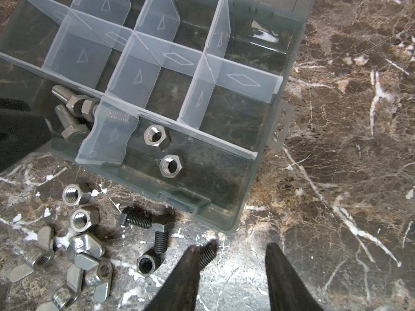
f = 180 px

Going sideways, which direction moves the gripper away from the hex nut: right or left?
right
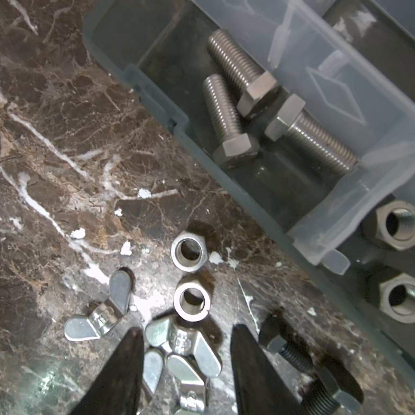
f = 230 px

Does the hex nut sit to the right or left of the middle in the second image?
right
